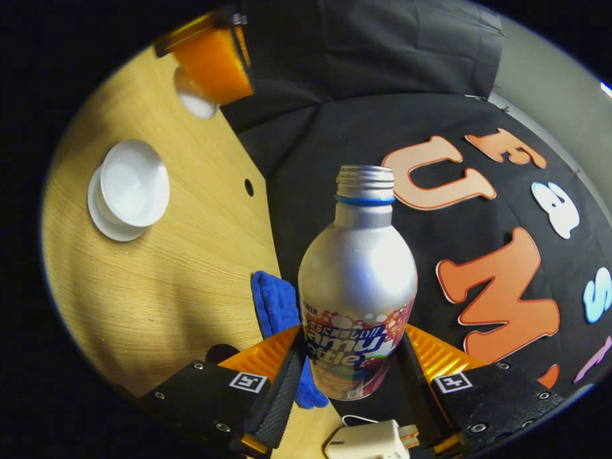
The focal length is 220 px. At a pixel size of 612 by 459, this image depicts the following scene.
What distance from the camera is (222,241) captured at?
1.151 ft

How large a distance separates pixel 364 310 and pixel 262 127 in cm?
82.8

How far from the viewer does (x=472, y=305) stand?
31.9cm

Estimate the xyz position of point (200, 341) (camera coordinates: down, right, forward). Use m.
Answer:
(0.141, -0.131, 0.192)

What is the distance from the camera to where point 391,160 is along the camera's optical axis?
1.851 feet

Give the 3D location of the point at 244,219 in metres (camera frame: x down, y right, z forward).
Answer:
(-0.026, -0.143, 0.474)

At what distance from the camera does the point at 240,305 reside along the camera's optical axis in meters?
0.31

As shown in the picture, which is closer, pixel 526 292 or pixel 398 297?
pixel 398 297

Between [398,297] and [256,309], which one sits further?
[256,309]

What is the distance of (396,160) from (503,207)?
13.92 inches

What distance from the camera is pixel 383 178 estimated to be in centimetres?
8.5

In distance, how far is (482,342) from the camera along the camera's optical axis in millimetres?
268

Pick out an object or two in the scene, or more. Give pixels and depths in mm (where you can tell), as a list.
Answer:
- white plug [368,443]
- cloth [276,299]: 385 mm
- bottle [358,282]: 82 mm
- lid [194,102]
- open white teacup [133,183]

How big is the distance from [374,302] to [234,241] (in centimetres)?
35.4

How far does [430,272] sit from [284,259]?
37.0cm

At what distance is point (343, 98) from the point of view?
2.360ft

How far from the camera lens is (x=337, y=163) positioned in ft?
1.99
